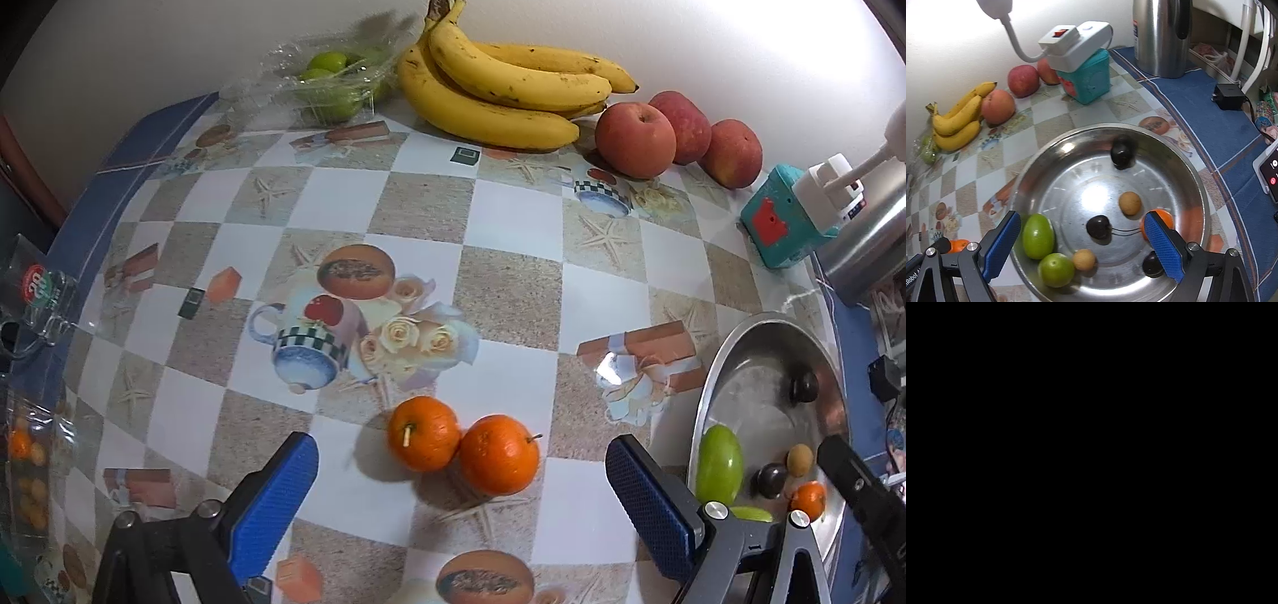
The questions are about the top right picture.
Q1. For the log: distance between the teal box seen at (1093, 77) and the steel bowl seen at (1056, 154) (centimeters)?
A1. They're about 13.9 cm apart.

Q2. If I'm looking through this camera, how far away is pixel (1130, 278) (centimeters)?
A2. It's 13.8 cm away.

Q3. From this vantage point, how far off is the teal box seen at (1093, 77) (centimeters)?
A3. About 24.8 cm.

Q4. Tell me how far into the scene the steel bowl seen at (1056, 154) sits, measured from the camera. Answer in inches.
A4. The camera is 8.4 in from the steel bowl seen at (1056, 154).

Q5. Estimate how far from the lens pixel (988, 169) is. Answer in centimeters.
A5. Estimated at 24.3 cm.

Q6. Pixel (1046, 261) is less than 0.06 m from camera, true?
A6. No.

